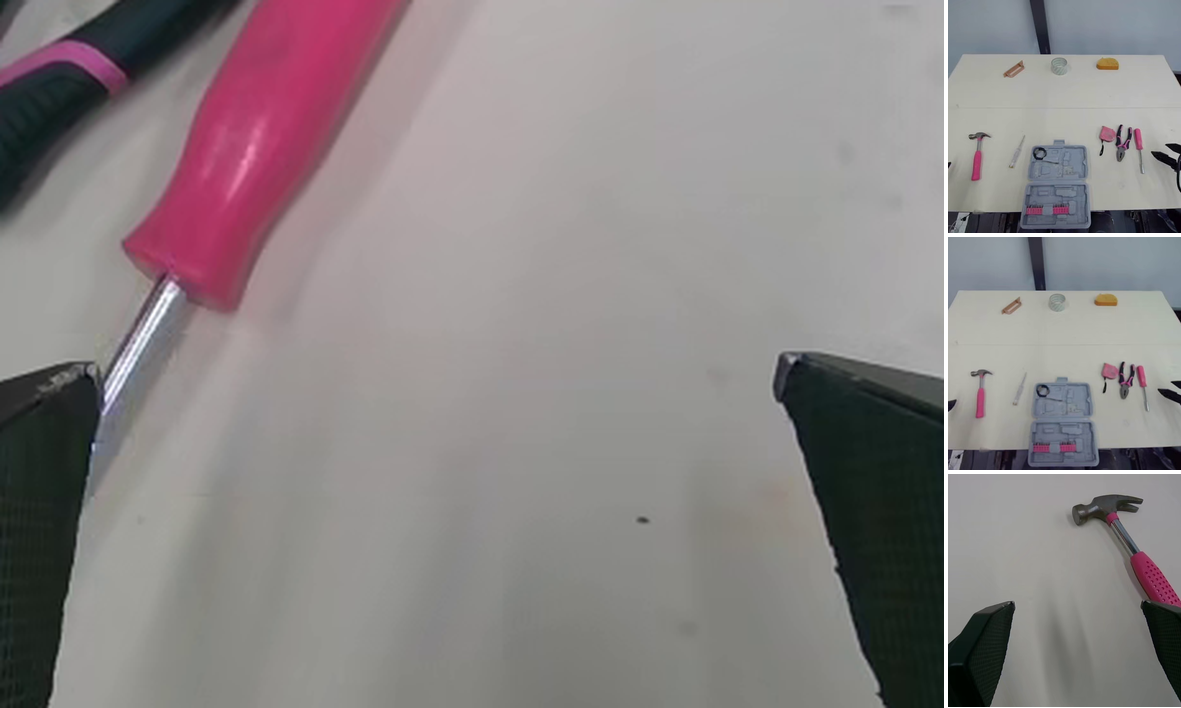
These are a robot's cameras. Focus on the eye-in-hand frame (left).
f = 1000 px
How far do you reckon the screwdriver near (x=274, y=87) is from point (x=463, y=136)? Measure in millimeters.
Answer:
33 mm.
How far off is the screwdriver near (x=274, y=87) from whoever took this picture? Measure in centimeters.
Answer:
15.7 cm.
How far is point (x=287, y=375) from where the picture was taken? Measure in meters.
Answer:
0.156 m.
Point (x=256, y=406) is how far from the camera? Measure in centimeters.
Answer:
15.5 cm.
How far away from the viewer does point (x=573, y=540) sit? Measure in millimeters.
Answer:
145 mm.
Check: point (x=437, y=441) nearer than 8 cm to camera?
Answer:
No.
